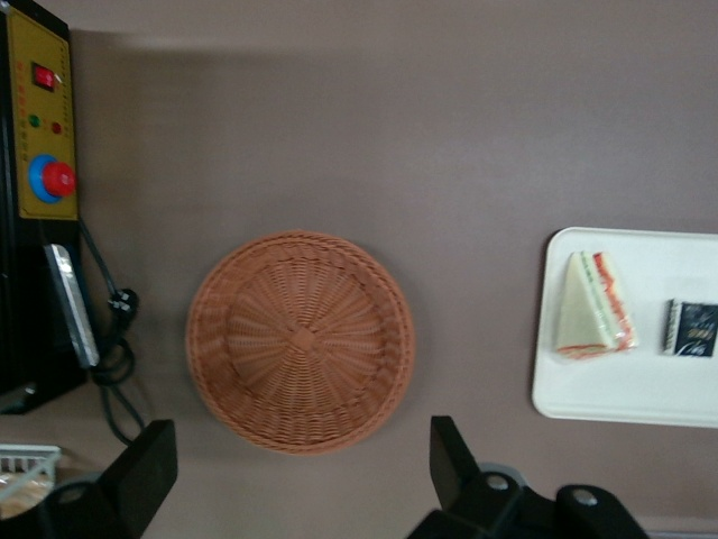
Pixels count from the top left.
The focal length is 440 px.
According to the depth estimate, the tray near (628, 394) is 61.0 centimetres from the camera.
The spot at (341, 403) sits 60.4 centimetres from the camera.
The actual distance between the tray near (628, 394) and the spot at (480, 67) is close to 49.5 centimetres.
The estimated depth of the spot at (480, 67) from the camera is 56.8 centimetres.
